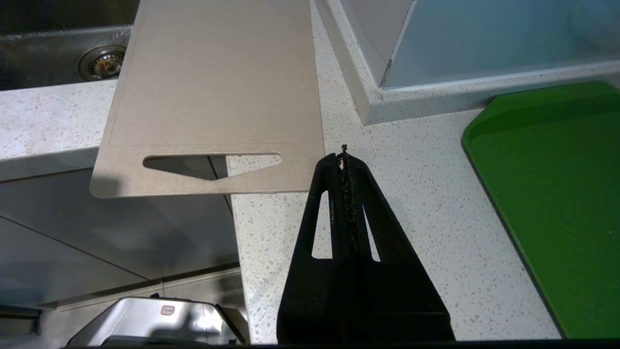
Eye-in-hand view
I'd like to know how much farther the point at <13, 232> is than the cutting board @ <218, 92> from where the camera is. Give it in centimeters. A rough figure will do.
10 centimeters
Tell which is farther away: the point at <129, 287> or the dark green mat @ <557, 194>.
The point at <129, 287>
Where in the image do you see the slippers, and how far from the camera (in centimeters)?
Not in the image
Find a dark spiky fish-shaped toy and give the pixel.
Dark spiky fish-shaped toy not visible
